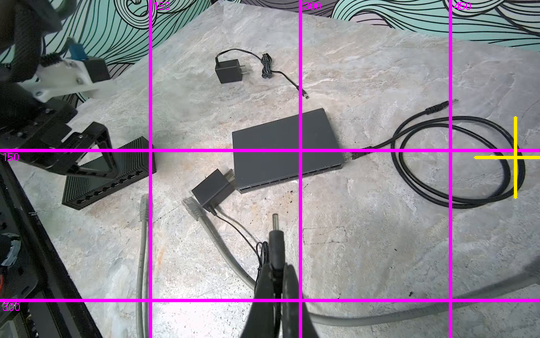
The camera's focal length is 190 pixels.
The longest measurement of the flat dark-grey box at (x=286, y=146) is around 16 centimetres.
